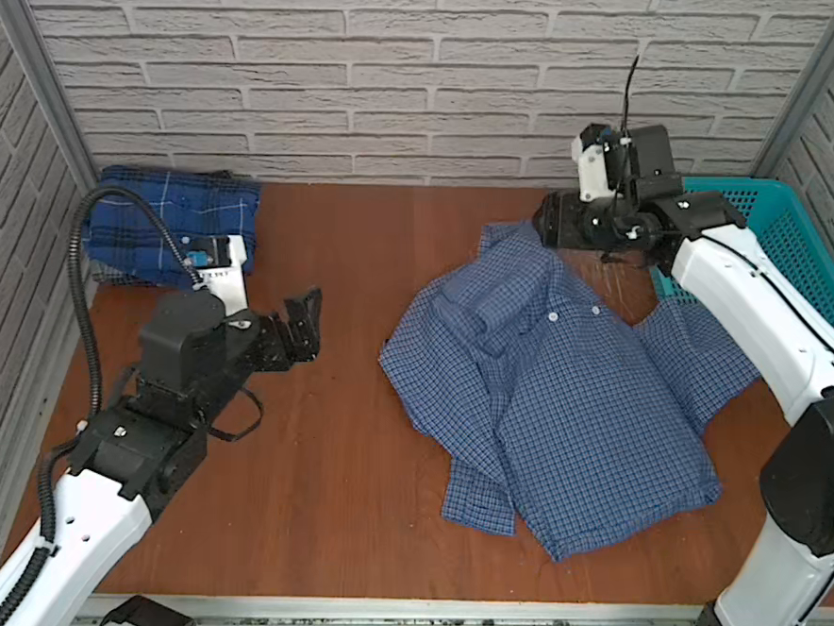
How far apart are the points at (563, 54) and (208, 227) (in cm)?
62.6
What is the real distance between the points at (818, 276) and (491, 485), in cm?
60.2
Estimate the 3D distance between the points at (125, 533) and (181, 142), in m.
0.82
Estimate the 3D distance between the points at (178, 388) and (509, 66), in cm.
75.7
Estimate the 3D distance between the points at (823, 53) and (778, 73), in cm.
7.7
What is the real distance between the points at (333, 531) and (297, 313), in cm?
34.6
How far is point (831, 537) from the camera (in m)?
0.49
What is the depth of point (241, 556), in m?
0.84
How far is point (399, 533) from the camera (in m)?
0.86
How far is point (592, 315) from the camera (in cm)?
101.4
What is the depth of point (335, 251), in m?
1.19
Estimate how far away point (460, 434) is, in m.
0.89
